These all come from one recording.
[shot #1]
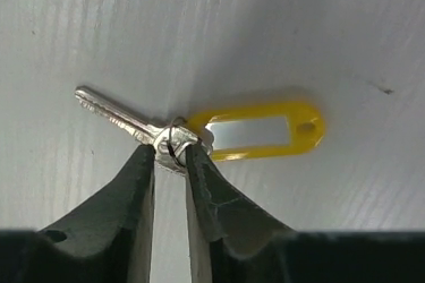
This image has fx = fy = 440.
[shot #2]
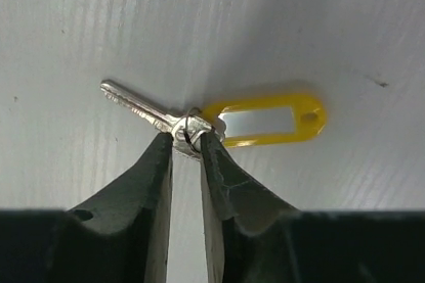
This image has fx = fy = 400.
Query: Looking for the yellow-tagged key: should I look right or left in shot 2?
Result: right
